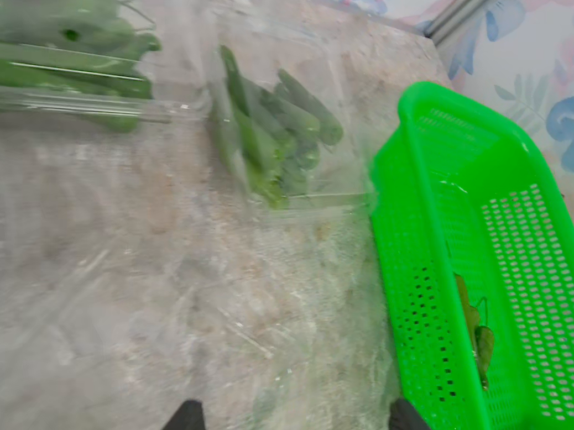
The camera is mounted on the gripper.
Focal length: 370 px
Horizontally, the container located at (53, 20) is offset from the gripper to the left.
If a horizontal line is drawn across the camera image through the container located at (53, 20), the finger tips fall below it.
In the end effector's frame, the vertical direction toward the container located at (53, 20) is up.
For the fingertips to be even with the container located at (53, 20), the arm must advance 19.2 cm.
